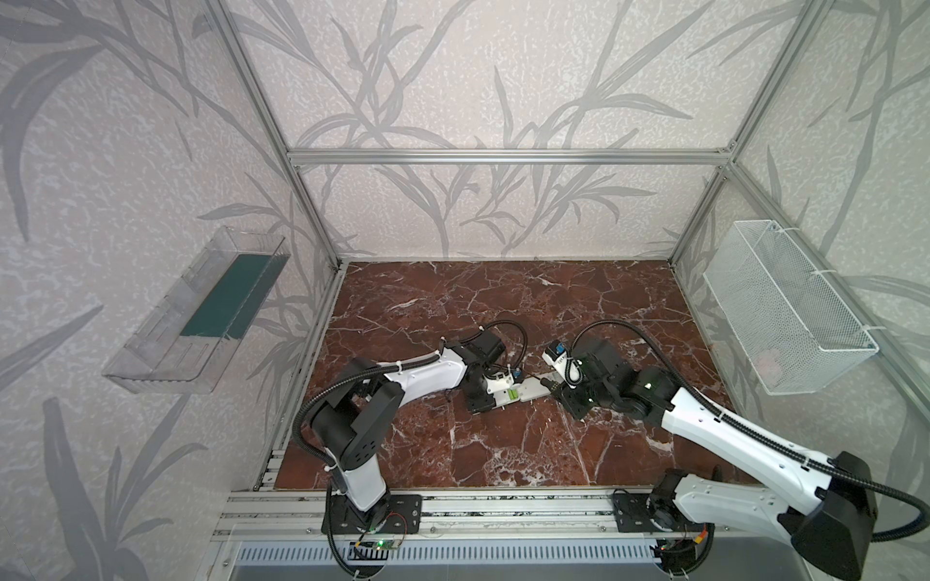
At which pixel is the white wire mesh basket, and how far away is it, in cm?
(793, 329), 65.1 cm
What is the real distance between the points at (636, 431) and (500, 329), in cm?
44.2
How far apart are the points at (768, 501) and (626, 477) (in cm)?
34.3
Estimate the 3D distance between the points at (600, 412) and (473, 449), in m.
0.33
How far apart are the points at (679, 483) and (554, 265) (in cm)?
74.4
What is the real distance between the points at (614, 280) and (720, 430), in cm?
76.3
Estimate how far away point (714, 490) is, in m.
0.59
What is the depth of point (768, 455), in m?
0.44
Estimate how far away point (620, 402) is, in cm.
56.0
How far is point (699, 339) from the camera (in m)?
1.06
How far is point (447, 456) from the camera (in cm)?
83.6
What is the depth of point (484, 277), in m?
1.21
